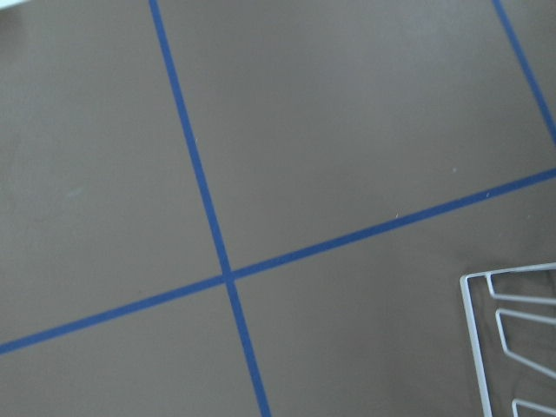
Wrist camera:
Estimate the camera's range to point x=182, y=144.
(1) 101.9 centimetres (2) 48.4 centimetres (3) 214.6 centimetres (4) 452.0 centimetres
2
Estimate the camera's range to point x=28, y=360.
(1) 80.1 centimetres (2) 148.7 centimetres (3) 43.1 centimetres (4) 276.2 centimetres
3
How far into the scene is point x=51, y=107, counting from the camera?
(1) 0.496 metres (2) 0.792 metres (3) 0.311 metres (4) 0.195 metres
1
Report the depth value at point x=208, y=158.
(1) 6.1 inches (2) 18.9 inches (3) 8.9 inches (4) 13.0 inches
2
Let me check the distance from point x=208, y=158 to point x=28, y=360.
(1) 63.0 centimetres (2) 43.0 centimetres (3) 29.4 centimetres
3
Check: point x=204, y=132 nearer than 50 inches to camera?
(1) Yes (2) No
1
